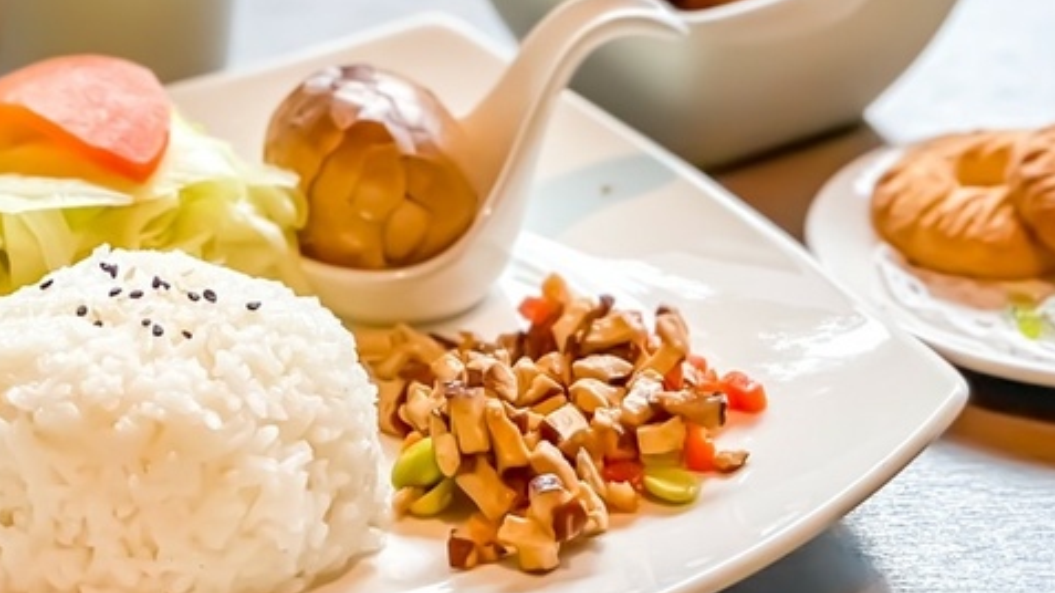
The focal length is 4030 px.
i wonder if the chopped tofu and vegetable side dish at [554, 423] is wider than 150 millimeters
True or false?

false

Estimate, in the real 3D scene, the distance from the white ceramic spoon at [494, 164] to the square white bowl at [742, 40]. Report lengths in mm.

72

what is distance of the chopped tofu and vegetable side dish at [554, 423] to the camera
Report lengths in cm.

79.8

